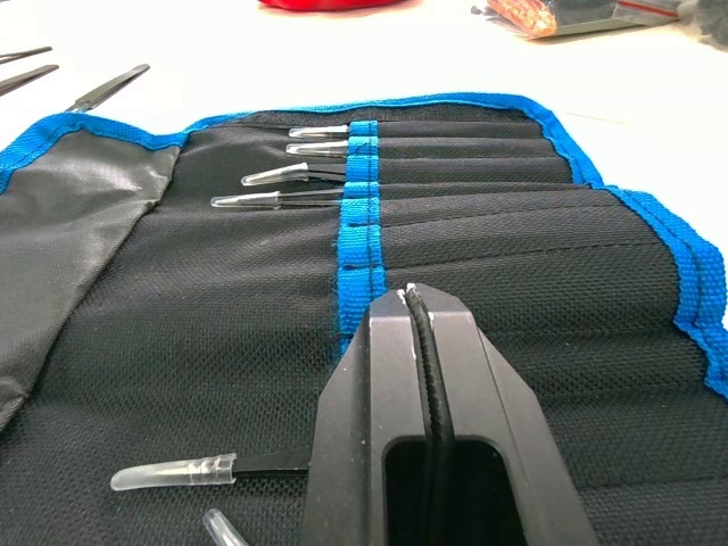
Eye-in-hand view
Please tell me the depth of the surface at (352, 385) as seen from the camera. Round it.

The camera is 7 centimeters from the surface at (352, 385).

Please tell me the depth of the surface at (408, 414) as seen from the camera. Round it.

The camera is 6 centimeters from the surface at (408, 414).

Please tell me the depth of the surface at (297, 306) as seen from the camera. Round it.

The camera is 12 centimeters from the surface at (297, 306).

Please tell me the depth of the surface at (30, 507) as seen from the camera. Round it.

The camera is 9 centimeters from the surface at (30, 507).

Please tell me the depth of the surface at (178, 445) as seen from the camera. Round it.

The camera is 10 centimeters from the surface at (178, 445).

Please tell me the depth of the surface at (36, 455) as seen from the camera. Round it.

The camera is 10 centimeters from the surface at (36, 455).

